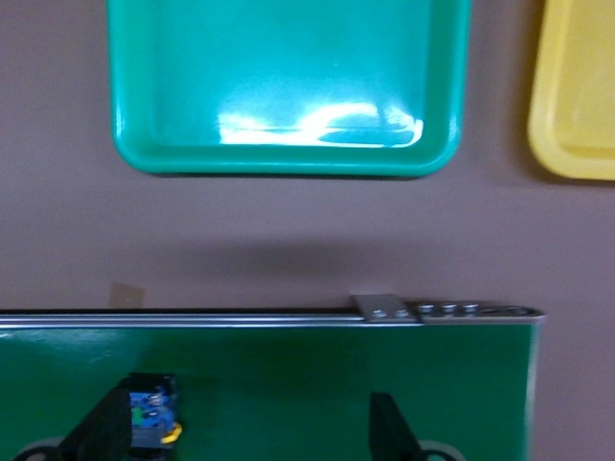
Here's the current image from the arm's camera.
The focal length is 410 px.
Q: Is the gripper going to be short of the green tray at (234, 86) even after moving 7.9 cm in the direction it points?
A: Yes
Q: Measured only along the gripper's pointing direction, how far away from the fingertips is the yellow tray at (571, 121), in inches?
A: Looks like 5.9 in.
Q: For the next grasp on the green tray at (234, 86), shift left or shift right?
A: From what I can see, left.
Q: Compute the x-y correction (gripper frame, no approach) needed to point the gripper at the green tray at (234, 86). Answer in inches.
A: To line the gripper up with the green tray at (234, 86) in its own frame, it should move 0.9 in left and 6.7 in up.
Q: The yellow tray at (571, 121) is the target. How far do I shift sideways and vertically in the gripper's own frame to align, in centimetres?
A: The gripper should go 22.8 cm right and 14.2 cm up.
